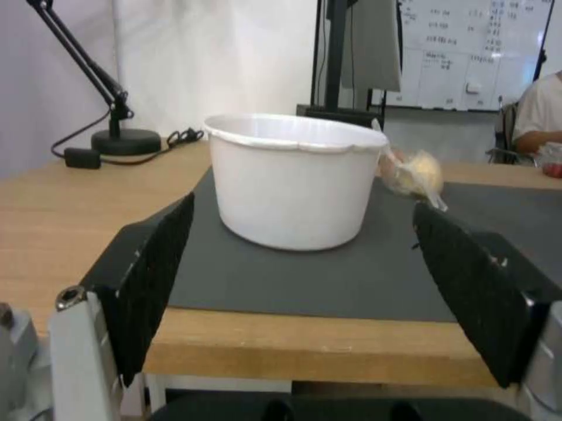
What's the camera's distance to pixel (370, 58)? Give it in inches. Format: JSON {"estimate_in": 71.9}
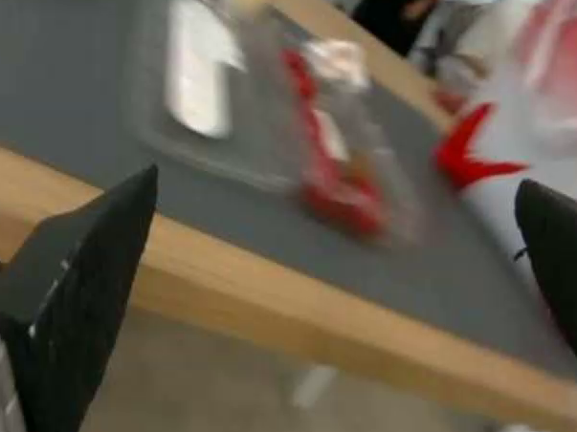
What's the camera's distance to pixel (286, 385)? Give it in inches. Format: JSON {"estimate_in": 57.9}
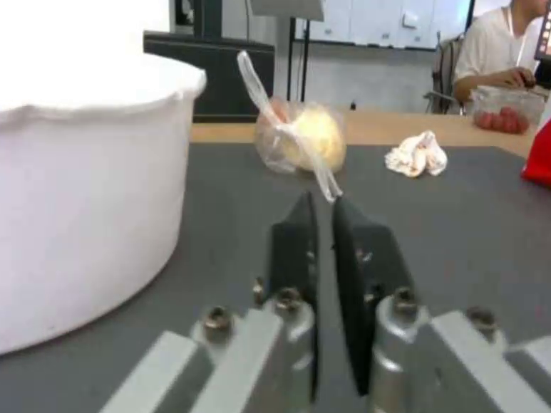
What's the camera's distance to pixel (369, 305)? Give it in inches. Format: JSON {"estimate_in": 3.6}
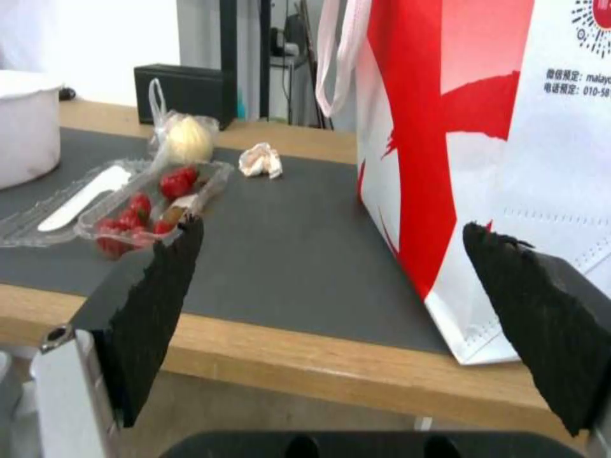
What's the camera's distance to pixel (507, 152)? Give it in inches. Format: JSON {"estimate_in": 8.4}
